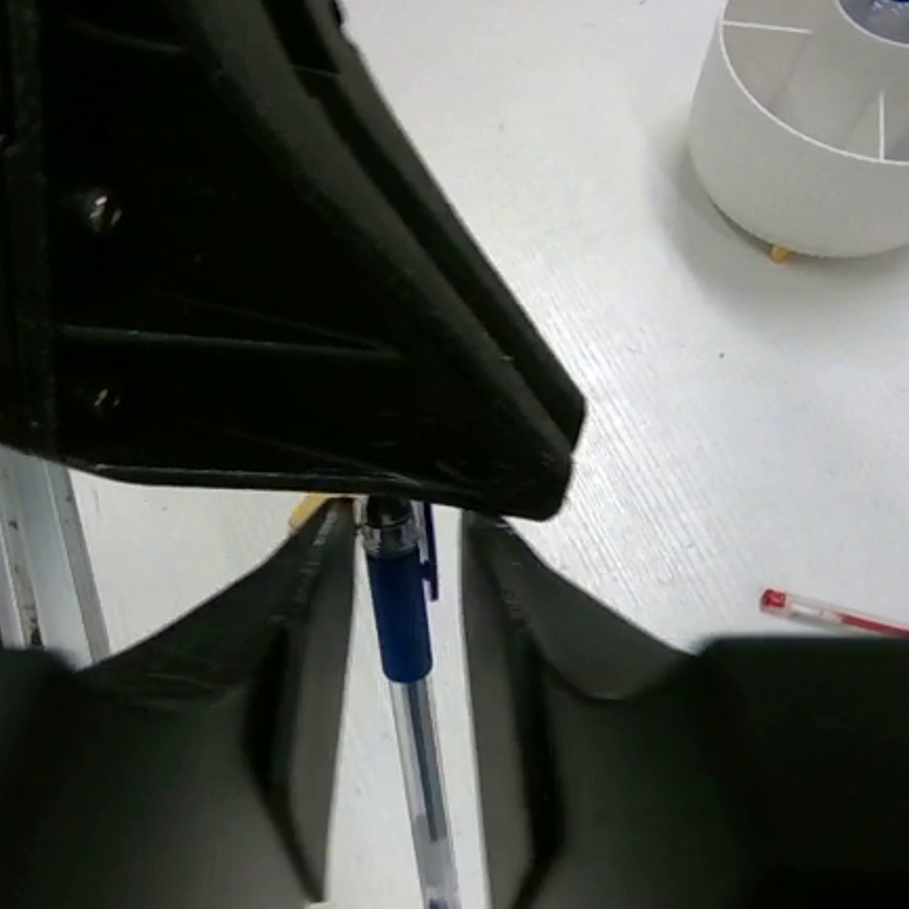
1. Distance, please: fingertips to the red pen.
290 mm
